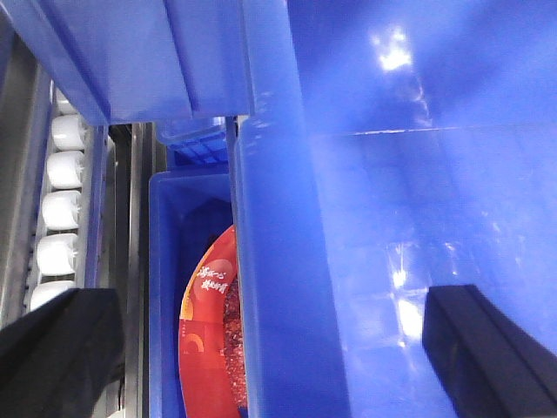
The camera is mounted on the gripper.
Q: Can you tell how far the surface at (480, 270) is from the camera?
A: 29.4cm
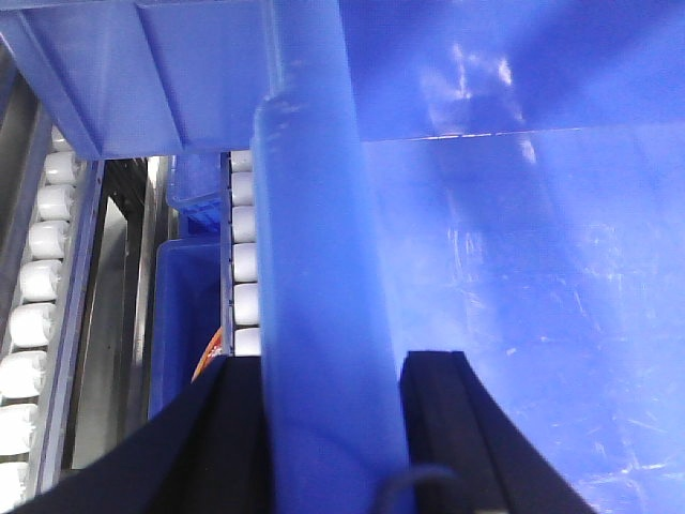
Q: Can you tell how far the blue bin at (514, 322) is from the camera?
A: 27.7cm
